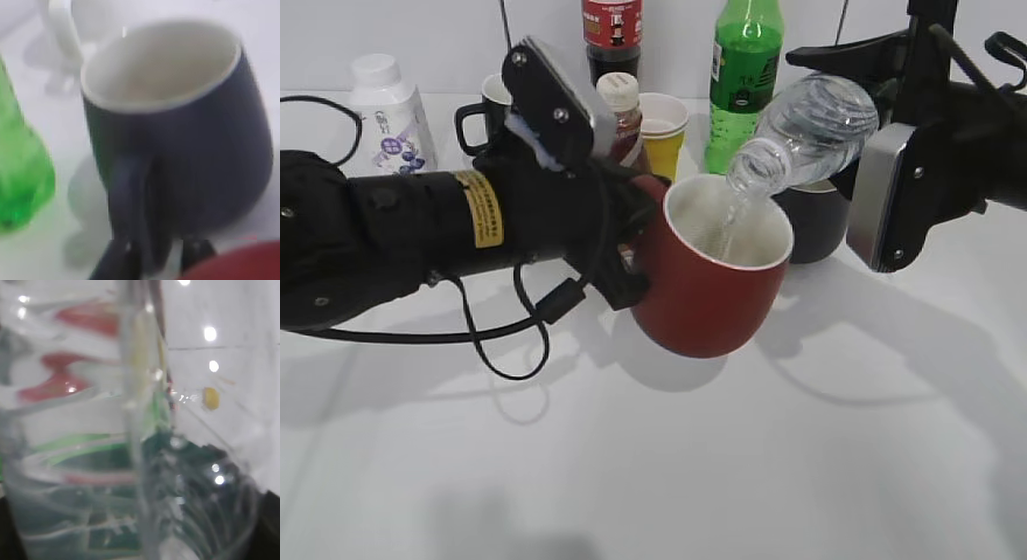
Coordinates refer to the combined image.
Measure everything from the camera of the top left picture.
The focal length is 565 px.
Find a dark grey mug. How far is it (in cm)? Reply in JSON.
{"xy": [175, 130], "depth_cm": 23.8}
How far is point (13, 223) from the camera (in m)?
0.315
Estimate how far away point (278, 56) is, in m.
0.392
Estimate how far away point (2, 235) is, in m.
0.319
